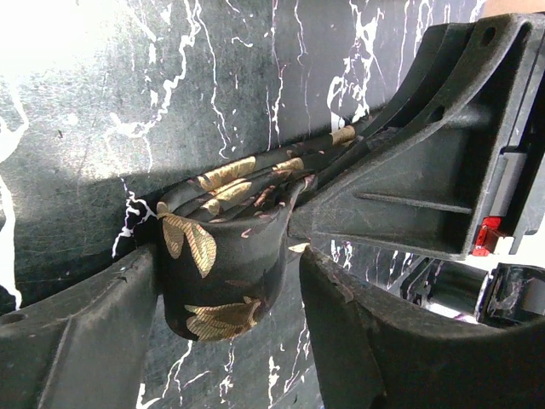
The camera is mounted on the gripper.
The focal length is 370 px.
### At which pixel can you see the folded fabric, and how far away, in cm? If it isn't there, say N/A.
<219, 256>, 12.2cm

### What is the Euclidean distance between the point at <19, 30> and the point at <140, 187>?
6.2cm

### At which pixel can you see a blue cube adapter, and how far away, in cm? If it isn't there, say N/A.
N/A

